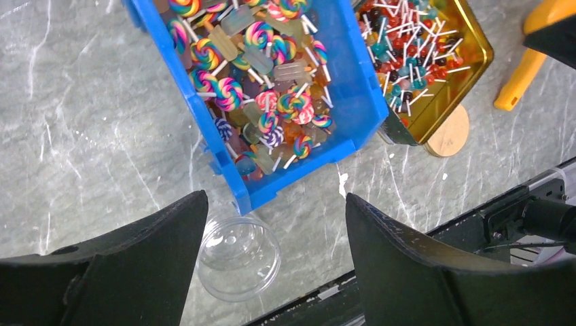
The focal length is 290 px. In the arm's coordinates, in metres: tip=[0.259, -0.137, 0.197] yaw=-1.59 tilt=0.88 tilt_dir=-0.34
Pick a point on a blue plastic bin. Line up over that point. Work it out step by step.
Blue plastic bin: at (358, 112)
Going straight down, the gripper lands at: (243, 182)
Error right in the image ≈ 0.116 m
Error up in the image ≈ 0.060 m
Image right, in the arm's axes = (cos(yaw), sin(yaw)) = (cos(-1.59), sin(-1.59)) = (-0.019, -1.000)
Image up, in the arm's axes = (-sin(yaw), cos(yaw)) = (1.000, -0.019)
Move = error right × image right + error up × image up = 0.116 × (-0.019, -1.000) + 0.060 × (1.000, -0.019) = (0.058, -0.117) m
New position = tip + move = (0.259, -0.137) + (0.058, -0.117) = (0.317, -0.254) m
Distance to move = √(0.058² + (-0.117)²) = 0.131 m
Lined up before moving (within 0.02 m)? 0.131 ≥ 0.02, so no
